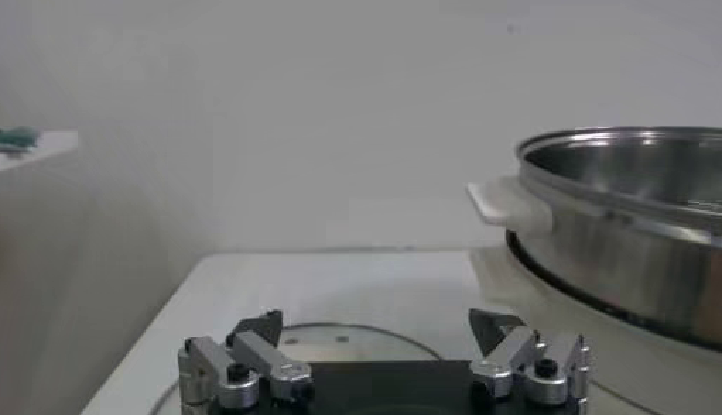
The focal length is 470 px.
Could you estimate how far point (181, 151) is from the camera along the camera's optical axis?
68.1 centimetres

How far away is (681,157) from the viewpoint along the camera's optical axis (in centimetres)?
44.7

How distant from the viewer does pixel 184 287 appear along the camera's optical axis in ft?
2.049

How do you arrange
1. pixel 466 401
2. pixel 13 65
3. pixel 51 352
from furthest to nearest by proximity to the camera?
pixel 51 352 → pixel 13 65 → pixel 466 401

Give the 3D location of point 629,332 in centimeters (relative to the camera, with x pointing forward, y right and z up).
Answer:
(26.1, 15.1, -7.0)

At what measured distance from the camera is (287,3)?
0.616m

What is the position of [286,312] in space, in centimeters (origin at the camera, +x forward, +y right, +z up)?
(56.3, -9.1, -12.8)

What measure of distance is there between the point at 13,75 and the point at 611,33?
0.832 m

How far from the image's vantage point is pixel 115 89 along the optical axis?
0.651 m

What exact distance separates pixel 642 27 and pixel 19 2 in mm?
842

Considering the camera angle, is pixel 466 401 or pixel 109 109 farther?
pixel 109 109

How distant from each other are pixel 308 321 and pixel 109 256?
39.5cm

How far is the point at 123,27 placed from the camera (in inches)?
24.62

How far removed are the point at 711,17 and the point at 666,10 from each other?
0.209 feet

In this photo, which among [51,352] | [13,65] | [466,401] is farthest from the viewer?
[51,352]

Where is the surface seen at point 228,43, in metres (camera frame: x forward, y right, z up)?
(0.632, -0.182, 0.225)

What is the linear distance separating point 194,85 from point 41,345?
1.763ft

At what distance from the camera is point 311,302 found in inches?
22.99

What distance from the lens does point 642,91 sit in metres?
0.653

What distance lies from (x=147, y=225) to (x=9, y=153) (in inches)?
10.56

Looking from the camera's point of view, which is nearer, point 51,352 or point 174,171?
point 174,171

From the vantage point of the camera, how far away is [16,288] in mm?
752
